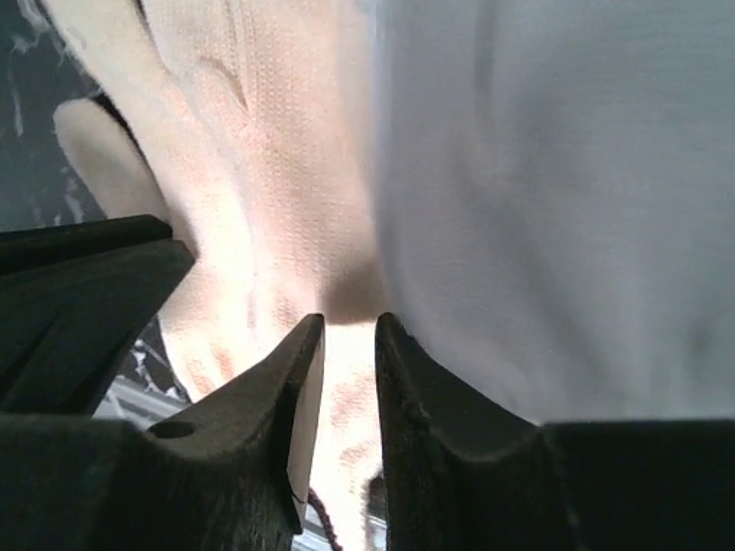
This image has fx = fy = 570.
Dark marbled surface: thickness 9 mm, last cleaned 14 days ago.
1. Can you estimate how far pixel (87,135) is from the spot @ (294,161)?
0.085 m
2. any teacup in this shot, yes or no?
No, no teacup in view.
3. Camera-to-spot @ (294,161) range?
0.135 m
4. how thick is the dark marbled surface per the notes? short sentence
The dark marbled surface is 9 mm thick.
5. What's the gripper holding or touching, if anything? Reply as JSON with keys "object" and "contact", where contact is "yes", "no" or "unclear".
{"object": "pale cream knit fabric", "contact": "unclear"}
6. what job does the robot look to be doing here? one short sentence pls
It looks like it's handling or picking up a soft fabric item.
